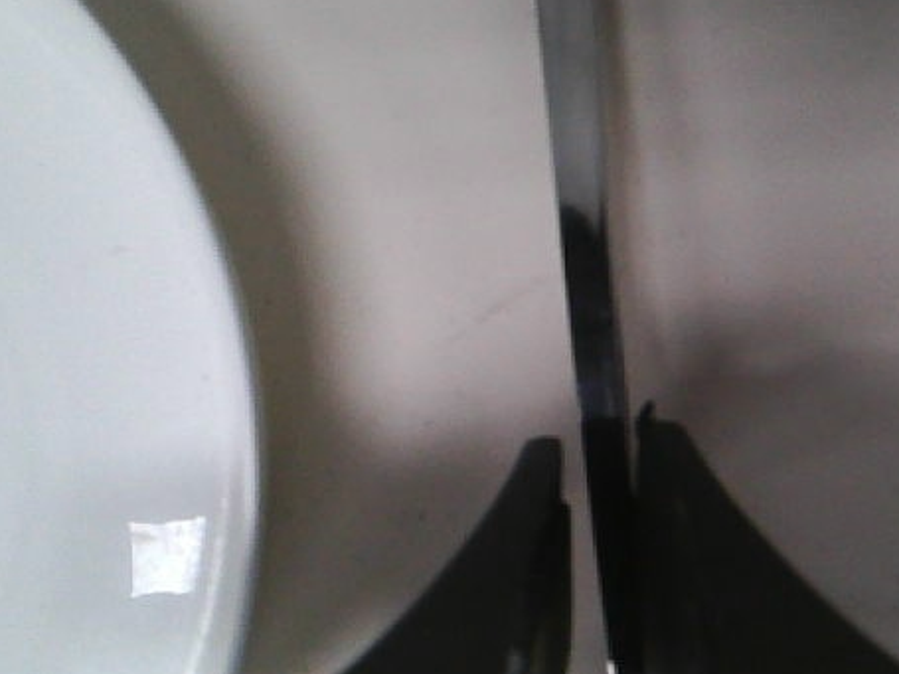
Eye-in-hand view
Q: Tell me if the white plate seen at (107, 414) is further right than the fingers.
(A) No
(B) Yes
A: A
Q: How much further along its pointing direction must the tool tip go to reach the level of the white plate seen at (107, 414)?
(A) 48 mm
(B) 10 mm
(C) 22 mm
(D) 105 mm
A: C
